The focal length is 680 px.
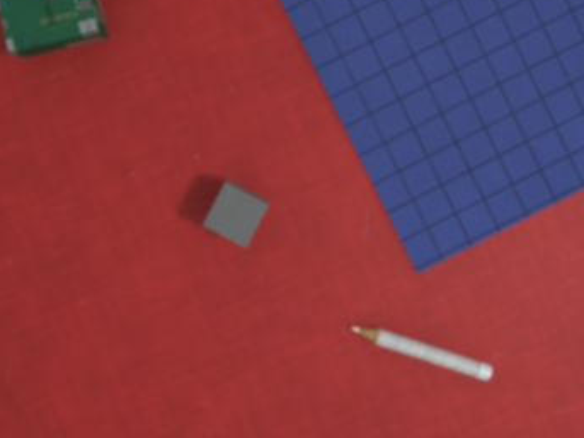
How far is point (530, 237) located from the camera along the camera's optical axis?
47.2 centimetres

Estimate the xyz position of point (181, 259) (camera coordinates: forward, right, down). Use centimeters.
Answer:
(46.6, -7.6, 2.8)

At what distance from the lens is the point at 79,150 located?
0.457 metres

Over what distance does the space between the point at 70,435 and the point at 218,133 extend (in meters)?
0.233

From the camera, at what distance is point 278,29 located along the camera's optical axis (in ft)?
1.487

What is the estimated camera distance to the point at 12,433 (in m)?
0.475

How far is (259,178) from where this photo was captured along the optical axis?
1.518 ft

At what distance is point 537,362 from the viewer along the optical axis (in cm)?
48.1

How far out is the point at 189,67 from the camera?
0.454 meters

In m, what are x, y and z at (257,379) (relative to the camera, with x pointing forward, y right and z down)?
(0.476, -0.024, 0.111)

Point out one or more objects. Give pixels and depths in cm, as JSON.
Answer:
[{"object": "pen", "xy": [426, 353], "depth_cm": 46.7}, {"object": "cube", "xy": [235, 213], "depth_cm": 43.3}]

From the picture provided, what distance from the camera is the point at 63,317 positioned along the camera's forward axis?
1.535ft
